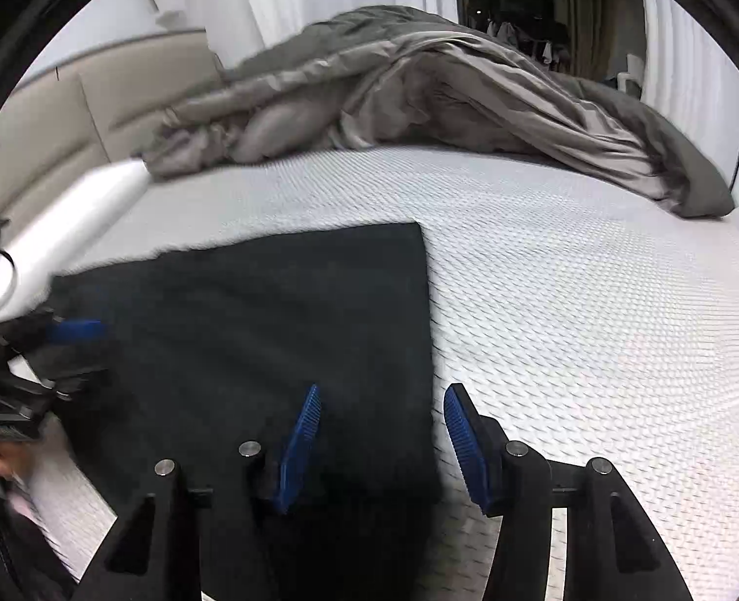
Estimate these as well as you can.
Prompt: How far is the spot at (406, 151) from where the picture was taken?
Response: 49.3cm

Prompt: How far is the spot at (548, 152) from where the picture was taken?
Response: 44.0cm

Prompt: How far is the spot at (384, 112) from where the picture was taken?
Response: 50.4cm

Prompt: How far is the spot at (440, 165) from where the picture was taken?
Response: 41.3cm

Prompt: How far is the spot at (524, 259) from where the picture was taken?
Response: 22.0cm

